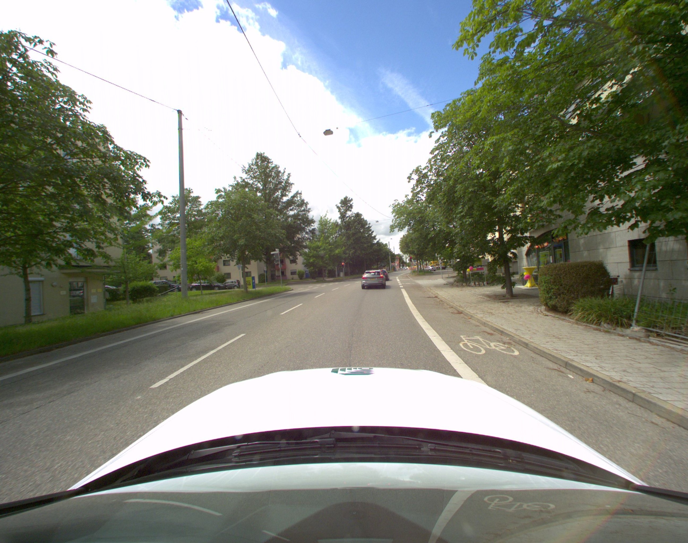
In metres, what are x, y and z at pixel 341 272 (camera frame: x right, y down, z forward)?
(-1.62, 0.57, 58.48)

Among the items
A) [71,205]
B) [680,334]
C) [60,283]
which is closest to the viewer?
[680,334]

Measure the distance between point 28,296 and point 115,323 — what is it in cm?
1101

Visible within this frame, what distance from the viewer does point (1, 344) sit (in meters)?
6.42

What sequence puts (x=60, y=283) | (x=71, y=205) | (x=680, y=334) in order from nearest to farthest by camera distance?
(x=680, y=334) → (x=71, y=205) → (x=60, y=283)

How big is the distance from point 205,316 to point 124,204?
15.7 ft

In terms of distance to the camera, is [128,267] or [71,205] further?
[128,267]

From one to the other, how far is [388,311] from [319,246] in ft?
112

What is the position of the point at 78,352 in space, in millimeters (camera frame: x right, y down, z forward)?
(-6419, 1927, 6114)

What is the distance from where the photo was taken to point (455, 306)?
397 inches

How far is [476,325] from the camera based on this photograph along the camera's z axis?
696cm

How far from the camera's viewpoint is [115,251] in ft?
61.4

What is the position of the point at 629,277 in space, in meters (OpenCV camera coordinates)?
(8.65, 0.24, 7.94)

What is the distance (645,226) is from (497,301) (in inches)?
234

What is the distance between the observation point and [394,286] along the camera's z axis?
21.9 m

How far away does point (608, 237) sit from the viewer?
8.65m

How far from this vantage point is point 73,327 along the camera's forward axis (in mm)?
8415

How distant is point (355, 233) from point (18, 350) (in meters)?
48.6

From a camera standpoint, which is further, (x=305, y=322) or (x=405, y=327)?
(x=305, y=322)

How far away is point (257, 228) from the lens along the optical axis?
2033cm

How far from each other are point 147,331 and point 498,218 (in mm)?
14444

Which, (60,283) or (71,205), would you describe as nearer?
(71,205)

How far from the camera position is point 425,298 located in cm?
1327
